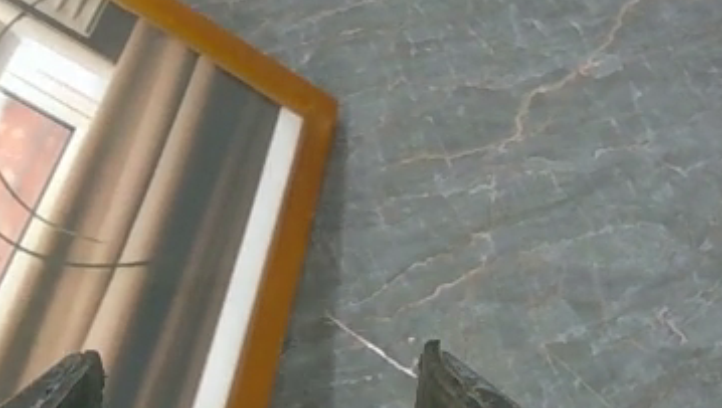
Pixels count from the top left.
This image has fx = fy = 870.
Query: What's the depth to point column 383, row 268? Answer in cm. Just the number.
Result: 55.2
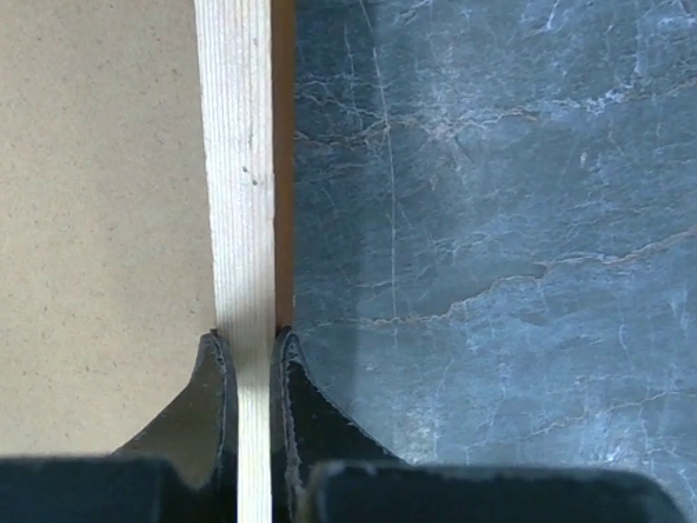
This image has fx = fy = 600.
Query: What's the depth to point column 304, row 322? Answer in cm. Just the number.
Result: 19.8
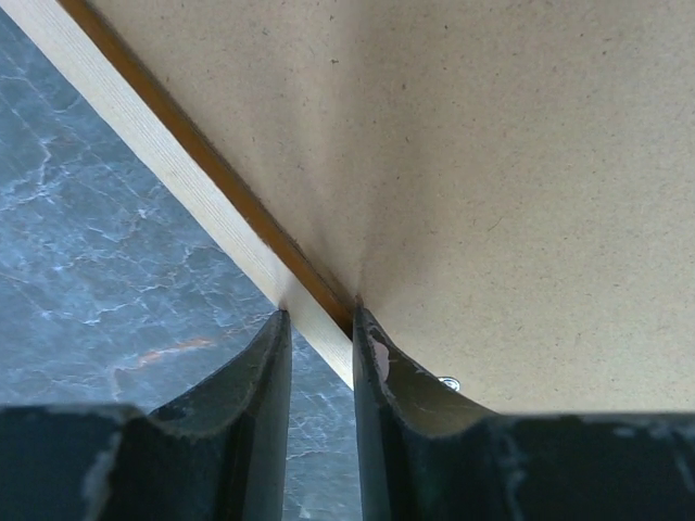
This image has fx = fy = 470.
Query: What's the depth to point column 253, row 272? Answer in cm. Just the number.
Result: 15.8
